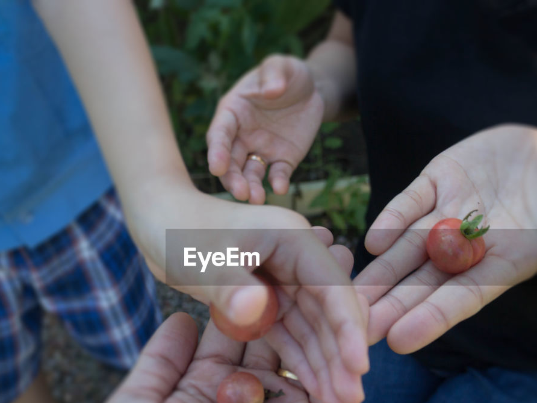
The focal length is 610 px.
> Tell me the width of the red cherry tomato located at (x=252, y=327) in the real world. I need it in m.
Roughly 0.031 metres
